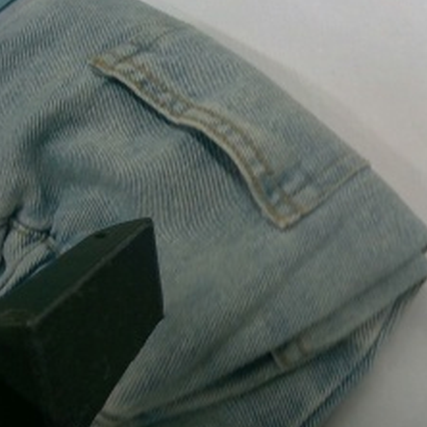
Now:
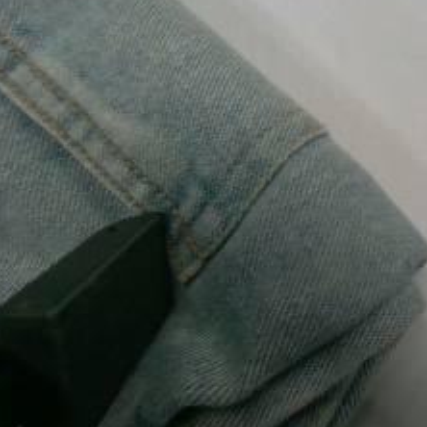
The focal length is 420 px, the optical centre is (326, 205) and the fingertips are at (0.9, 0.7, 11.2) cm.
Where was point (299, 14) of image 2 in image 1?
[345, 93]
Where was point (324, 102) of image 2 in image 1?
[367, 147]
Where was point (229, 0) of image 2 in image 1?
[297, 83]
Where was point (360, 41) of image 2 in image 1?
[387, 111]
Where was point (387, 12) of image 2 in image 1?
[404, 93]
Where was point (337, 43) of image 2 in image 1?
[372, 112]
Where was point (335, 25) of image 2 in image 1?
[370, 101]
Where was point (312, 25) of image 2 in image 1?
[355, 100]
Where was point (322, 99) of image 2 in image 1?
[363, 148]
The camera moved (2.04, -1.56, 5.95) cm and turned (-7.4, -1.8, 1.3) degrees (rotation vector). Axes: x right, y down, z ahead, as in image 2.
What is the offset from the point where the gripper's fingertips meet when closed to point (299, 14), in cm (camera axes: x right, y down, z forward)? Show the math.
In image 1: (345, 93)
Lens distortion: small
Without the rotation = (345, 93) rotated by (7.4, 1.8, -1.3) degrees = (356, 32)
Shift in x = 356 - 299 = 57 px
Pixels from centre = 356 - 326 = 30 px
Depth = (focal length * move right - pixels from centre * move ahead) / shift = (420 * 2.04 - 30 * 5.95) / 57 = (856.8 - 178.5) / 57 = 678.3 / 57 = 11.9 cm
Right of the camera = (x - centre x) * depth / focal length = (299 - 326) * 11.9 / 420 = -0.8 cm
Down from the camera = (y - centre y) * depth / focal length = (14 - 205) * 11.9 / 420 = -5.4 cm
From the fingertips = (right, down, depth) - fingertips = (-0.8, -5.4, 11.9) - (0.9, 0.7, 11.2) = (-1.7, -6.1, 0.7) cm
If I closed now, would that point be between the fingertips? no
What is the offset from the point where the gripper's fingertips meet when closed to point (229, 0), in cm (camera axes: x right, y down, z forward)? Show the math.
In image 1: (297, 83)
Lens distortion: small
Without the rotation = (297, 83) rotated by (7.4, 1.8, -1.3) degrees = (306, 22)
Shift in x = 306 - 229 = 77 px
Pixels from centre = 306 - 326 = -20 px
Depth = (focal length * move right - pixels from centre * move ahead) / shift = (420 * 2.04 - (-20) * 5.95) / 77 = (856.8 - (-119)) / 77 = 975.8 / 77 = 12.7 cm
Right of the camera = (x - centre x) * depth / focal length = (229 - 326) * 12.7 / 420 = -2.9 cm
Down from the camera = (y - centre y) * depth / focal length = (0 - 205) * 12.7 / 420 = -6.2 cm
From the fingertips = (right, down, depth) - fingertips = (-2.9, -6.2, 12.7) - (0.9, 0.7, 11.2) = (-3.8, -6.9, 1.5) cm
If I closed now, would that point be between the fingertips? no
